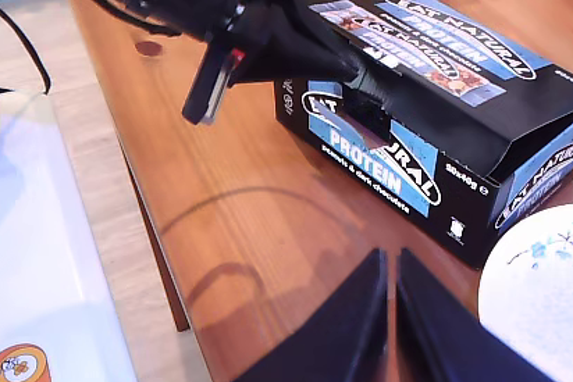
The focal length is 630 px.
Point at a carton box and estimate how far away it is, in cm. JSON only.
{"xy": [469, 127], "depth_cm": 40.6}
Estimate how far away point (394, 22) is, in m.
0.491
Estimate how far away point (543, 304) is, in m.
0.424
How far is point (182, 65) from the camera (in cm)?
61.0
